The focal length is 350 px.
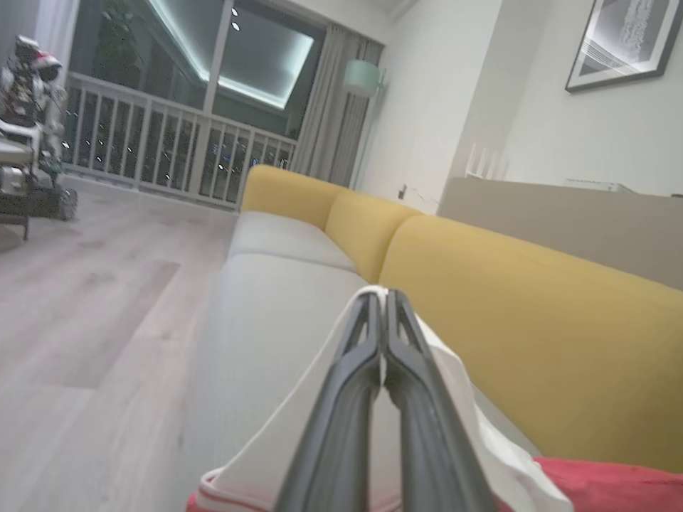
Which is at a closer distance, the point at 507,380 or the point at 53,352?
the point at 507,380

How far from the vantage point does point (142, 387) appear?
3.268ft

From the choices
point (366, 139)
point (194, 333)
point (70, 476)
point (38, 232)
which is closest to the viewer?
point (70, 476)

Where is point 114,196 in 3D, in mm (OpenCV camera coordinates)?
(-2049, -538, 3361)

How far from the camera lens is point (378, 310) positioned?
95 mm

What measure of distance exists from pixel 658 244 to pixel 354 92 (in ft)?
9.420

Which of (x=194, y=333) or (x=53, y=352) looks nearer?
(x=53, y=352)

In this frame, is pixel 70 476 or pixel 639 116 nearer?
pixel 70 476

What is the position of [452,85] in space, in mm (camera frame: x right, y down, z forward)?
(626, -967, 1940)

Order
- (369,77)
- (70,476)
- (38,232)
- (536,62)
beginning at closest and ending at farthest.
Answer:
(70,476) → (536,62) → (38,232) → (369,77)

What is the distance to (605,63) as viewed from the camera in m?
1.273

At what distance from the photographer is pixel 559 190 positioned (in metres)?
1.076

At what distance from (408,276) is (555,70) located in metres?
1.253

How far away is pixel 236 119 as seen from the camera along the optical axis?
352.0 centimetres

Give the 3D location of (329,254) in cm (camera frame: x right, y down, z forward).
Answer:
(-5.3, -0.8, 168.4)

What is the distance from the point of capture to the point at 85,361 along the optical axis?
1046mm

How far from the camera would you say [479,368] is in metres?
0.802

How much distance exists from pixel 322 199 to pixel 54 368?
1.929m

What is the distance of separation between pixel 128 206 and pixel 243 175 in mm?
1045

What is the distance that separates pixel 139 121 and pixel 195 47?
0.847 m

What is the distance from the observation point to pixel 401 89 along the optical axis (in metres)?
2.726

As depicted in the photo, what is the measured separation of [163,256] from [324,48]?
8.206 ft

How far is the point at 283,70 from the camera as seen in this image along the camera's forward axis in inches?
138.58
